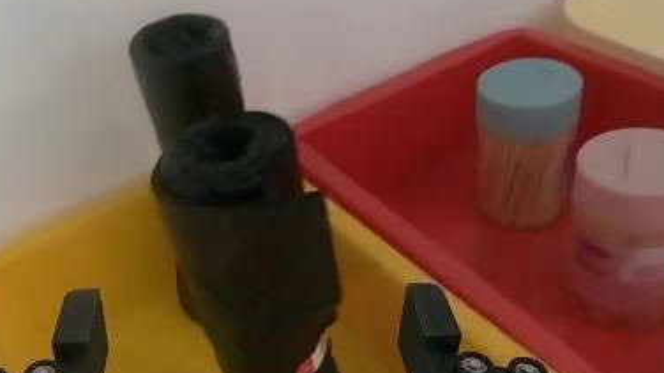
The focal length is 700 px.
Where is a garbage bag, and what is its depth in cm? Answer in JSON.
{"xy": [262, 264], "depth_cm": 20.7}
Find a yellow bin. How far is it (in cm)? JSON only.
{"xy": [133, 361], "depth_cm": 37.7}
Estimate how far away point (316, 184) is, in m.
0.365
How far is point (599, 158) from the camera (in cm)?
30.1
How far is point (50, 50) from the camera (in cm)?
33.3
